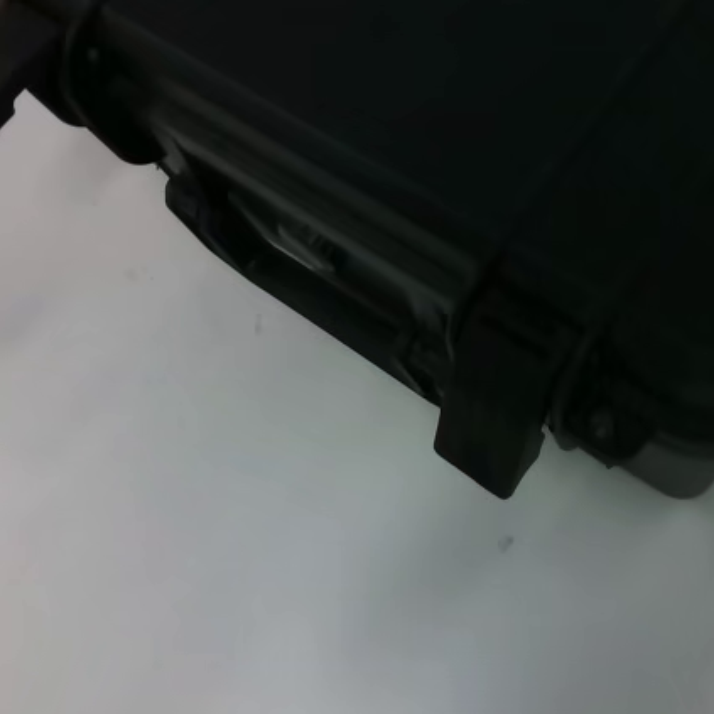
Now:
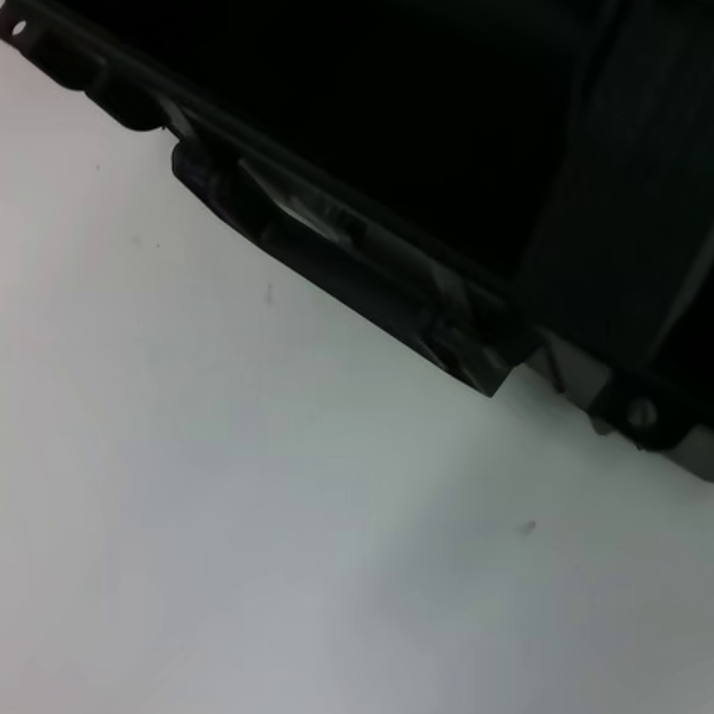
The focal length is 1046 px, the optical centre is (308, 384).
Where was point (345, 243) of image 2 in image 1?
[328, 273]
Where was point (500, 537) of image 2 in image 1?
[478, 552]
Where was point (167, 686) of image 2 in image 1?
[159, 701]
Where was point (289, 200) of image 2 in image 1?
[276, 231]
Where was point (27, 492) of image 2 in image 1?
[23, 514]
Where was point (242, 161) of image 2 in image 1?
[230, 194]
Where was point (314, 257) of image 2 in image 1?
[300, 286]
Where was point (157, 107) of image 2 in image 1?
[152, 138]
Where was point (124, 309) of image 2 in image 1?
[117, 338]
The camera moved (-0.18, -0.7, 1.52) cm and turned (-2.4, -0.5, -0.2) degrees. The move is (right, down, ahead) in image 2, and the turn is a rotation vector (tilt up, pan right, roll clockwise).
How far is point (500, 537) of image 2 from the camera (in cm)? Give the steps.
Match in image 1: (478, 552)
Lens distortion: small
With the camera's turn undone = (478, 552) rotated by (2.4, 0.5, 0.2) degrees = (486, 508)
Parallax in y = 508 - 537 = -29 px
Pixels from centre = 508 - 384 = 124 px
Depth = (focal length * move down - pixels from centre * move ahead) / parallax = (1046 * (-0.7) - 124 * 1.52) / (-29) = (-732.2 - 188.48) / (-29) = -920.68 / (-29) = 31.7 cm
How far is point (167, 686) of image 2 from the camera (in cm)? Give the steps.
Match in image 1: (159, 701)
Lens distortion: small
With the camera's turn undone = (159, 701) rotated by (2.4, 0.5, 0.2) degrees = (169, 653)
Parallax in y = 653 - 686 = -33 px
Pixels from centre = 653 - 384 = 269 px
Depth = (focal length * move down - pixels from centre * move ahead) / parallax = (1046 * (-0.7) - 269 * 1.52) / (-33) = (-732.2 - 408.88) / (-33) = -1141.08 / (-33) = 34.6 cm
